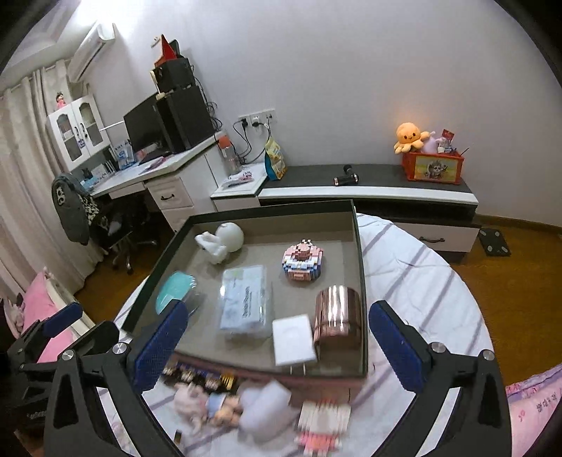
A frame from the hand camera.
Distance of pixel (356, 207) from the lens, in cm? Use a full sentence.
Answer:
The distance from the camera to pixel (356, 207) is 98.6 cm.
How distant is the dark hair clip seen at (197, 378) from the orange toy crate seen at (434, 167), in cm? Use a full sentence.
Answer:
The distance of the orange toy crate seen at (434, 167) from the dark hair clip seen at (197, 378) is about 120.6 cm.
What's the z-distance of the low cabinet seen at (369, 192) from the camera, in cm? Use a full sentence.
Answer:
In camera coordinates, the low cabinet seen at (369, 192) has a depth of 93.1 cm.
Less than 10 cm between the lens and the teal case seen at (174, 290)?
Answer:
no
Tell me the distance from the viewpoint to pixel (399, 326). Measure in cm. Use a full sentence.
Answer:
Pixel (399, 326) has a depth from the camera of 7.8 cm.
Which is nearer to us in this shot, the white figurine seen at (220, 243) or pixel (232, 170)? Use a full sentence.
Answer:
Of the white figurine seen at (220, 243) and pixel (232, 170), the camera is closer to the white figurine seen at (220, 243).
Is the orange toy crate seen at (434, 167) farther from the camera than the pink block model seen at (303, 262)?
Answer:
yes
